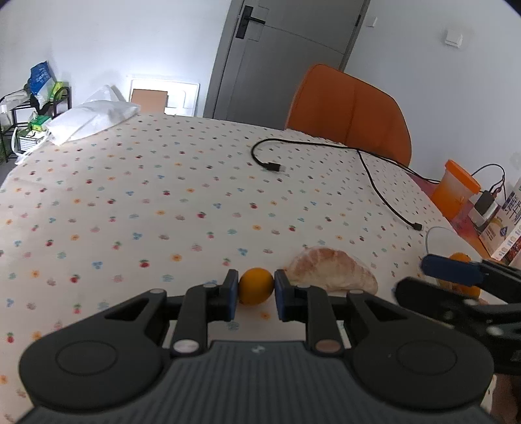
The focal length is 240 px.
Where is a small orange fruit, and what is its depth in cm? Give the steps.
Pixel: (256, 283)
Edge pixels: (256, 267), (256, 304)
Size in pixels = 304 - 267 = 37 px
True size ≈ 2.2 cm
Distance from the camera = focal length · true size / size in pixels = 240 · 2.2 / 37 = 14.3 cm
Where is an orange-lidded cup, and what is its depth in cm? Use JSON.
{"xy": [456, 186], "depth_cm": 37.1}
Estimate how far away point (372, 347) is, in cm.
5.5
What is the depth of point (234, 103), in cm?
149.5
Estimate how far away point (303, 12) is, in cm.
111.6
